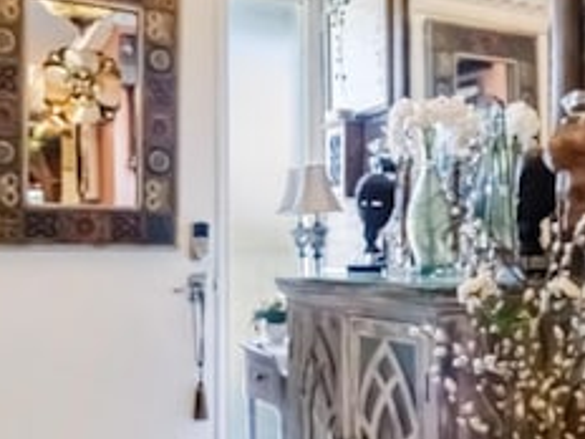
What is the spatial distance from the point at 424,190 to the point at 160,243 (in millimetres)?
1362

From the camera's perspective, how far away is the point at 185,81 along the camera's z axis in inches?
123

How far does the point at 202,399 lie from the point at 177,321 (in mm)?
349

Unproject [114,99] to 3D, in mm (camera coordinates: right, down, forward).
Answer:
(-695, -466, 3025)

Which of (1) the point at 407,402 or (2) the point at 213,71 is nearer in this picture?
(1) the point at 407,402

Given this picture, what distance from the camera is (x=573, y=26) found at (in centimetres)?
189

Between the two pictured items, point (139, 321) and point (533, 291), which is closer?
point (533, 291)

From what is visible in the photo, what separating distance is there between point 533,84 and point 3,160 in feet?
6.26

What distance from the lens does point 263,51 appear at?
360 centimetres

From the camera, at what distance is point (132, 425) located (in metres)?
3.00

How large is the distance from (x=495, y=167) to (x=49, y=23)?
1905mm

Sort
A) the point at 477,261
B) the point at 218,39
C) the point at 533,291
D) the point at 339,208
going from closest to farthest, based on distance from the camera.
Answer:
the point at 533,291
the point at 477,261
the point at 339,208
the point at 218,39

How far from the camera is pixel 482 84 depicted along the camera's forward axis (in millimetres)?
2311

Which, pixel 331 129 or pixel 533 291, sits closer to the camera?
pixel 533 291

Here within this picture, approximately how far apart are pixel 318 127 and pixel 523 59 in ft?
4.12

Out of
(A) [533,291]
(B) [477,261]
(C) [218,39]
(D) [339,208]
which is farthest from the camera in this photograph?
(C) [218,39]

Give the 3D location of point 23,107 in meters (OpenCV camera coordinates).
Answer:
(-1.00, -0.41, 2.89)

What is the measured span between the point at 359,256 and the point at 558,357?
1.60 metres

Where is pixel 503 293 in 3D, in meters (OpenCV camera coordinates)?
(0.40, 0.14, 1.36)

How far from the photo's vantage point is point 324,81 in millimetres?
3284

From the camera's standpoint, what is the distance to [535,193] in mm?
1776

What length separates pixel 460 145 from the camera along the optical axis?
1.98m

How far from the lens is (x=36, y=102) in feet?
9.62
